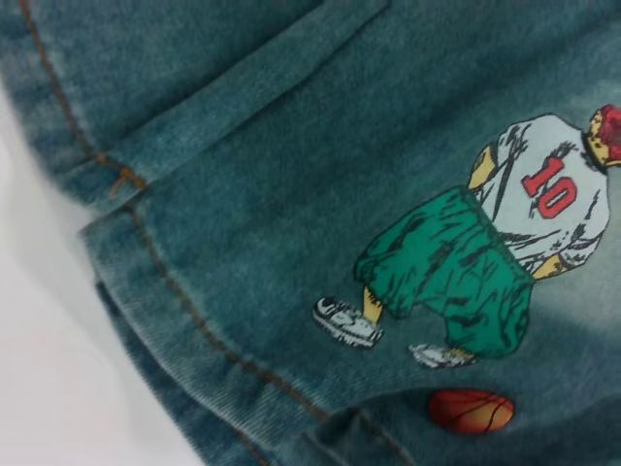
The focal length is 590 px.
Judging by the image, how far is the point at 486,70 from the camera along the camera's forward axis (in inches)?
8.80

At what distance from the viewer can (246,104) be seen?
185mm

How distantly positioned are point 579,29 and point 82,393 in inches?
8.98

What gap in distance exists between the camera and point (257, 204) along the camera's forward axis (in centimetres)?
18.8

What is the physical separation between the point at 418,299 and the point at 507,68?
97 mm

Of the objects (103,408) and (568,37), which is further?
(568,37)

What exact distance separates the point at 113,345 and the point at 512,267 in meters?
0.142

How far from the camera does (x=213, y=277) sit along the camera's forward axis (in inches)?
7.08

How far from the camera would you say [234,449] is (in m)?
0.176

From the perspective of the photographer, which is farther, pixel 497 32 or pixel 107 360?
pixel 497 32

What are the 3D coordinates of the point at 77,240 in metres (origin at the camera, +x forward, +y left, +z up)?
(0.172, 0.065, -0.001)

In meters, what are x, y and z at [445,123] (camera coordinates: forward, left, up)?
(0.214, -0.051, 0.041)

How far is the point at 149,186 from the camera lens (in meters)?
0.175

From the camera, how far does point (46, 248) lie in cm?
16.9

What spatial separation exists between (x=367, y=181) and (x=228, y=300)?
61 millimetres

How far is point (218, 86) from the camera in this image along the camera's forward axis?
0.592 ft

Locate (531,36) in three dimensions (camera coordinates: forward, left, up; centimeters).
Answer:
(23.3, -8.8, 7.8)

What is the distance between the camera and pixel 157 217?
17.6cm

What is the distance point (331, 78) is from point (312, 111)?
0.012m

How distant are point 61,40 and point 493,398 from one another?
17.3 centimetres

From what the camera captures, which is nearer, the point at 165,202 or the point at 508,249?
the point at 165,202
